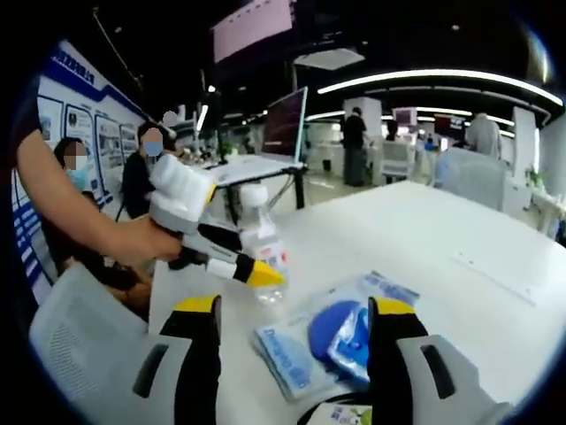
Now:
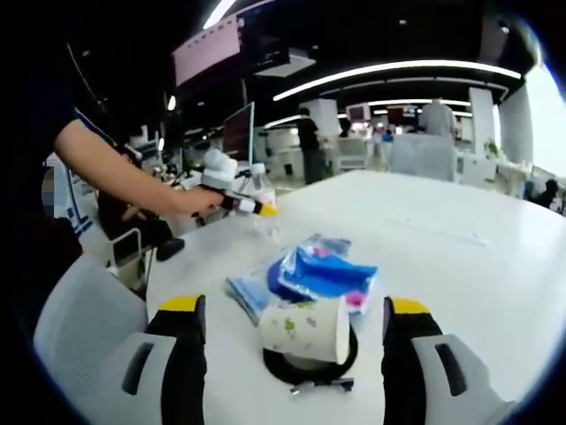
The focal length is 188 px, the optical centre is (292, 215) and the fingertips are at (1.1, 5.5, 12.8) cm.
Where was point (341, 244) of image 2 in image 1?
[409, 297]
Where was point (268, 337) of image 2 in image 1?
out of view
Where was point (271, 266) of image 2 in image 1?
[316, 317]
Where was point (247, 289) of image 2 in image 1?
[280, 348]
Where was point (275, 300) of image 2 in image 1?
[318, 372]
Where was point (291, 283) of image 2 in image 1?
[345, 359]
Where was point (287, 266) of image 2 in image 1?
[345, 335]
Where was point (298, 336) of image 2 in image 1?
out of view
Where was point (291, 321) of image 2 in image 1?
out of view
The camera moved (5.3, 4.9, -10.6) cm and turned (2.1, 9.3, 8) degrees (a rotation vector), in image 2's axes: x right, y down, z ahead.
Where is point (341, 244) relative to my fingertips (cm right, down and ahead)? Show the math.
Same point in image 1: (409, 297)
Lens distortion: too large to triangulate
Estimated depth: about 34.3 cm
Right of the camera: about 9.4 cm
Down from the camera: about 5.5 cm
From the fingertips = (right, down, depth) - fingertips = (9.4, 5.5, 34.3) - (1.1, 5.5, 12.8) = (8.3, 0.0, 21.5) cm
Between the fingers? no
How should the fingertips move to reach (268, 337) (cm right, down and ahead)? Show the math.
Same point in image 1: out of view, so can't triangulate
Estimated depth: about 15.5 cm
Right of the camera: about -2.3 cm
Down from the camera: about 12.0 cm
From the fingertips = (right, down, depth) - fingertips = (-2.3, 12.0, 15.5) - (1.1, 5.5, 12.8) = (-3.4, 6.5, 2.7) cm
Between the fingers? no
